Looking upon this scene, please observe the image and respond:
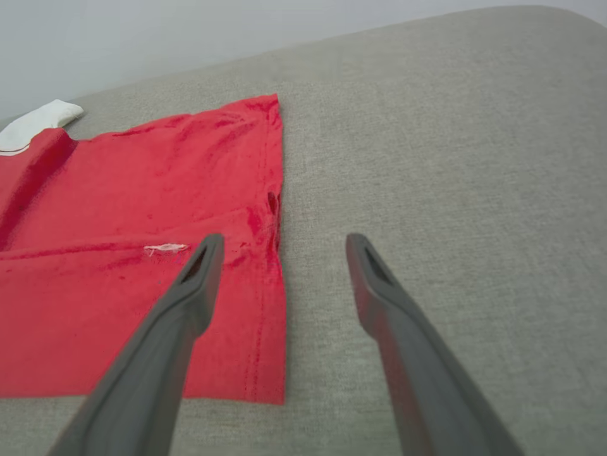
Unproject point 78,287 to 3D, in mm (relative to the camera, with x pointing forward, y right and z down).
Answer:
(188, -145, 39)

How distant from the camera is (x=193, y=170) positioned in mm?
233

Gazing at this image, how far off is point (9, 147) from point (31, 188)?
0.479ft

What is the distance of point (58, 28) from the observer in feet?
1.53

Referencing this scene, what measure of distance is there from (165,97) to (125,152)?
0.345 feet

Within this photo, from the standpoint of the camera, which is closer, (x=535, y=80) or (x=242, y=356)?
(x=242, y=356)

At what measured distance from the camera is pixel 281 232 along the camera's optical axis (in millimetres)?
193

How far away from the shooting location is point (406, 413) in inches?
2.55

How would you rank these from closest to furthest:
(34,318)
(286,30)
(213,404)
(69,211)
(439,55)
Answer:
(213,404) → (34,318) → (69,211) → (439,55) → (286,30)

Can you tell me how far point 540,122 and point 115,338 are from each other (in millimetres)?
308

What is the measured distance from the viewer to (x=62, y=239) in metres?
0.21

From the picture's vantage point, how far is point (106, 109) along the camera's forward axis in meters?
0.35

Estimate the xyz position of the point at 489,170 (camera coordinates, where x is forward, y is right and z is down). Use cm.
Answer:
(20.2, 11.7, -3.7)

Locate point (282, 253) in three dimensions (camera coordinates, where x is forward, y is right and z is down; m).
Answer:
(0.186, -0.013, 0.015)

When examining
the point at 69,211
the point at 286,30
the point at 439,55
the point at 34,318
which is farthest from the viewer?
the point at 286,30

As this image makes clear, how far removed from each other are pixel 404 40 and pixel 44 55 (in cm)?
59.8

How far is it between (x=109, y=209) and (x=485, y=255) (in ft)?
0.83

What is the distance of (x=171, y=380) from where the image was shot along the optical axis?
0.209ft

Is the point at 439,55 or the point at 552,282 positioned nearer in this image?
the point at 552,282

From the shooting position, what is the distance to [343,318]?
163 mm

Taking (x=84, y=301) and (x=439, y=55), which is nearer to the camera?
(x=84, y=301)

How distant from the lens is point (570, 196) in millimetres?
185

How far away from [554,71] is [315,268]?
0.26 meters
